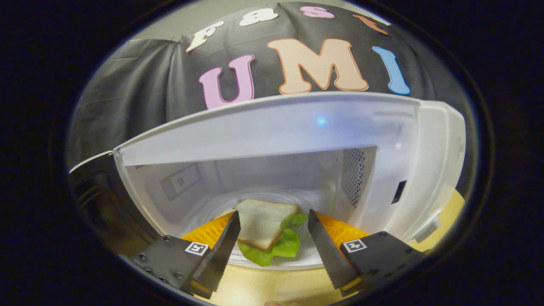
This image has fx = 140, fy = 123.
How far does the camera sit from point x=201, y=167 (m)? Depth: 0.325 m.
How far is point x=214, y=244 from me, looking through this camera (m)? Roughly 0.072 m from the viewpoint.
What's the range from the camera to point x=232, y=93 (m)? I'd estimate 0.478 m.
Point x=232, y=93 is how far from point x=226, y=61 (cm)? roughly 20.2 cm
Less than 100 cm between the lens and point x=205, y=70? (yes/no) yes
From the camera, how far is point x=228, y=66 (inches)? About 17.6 in.
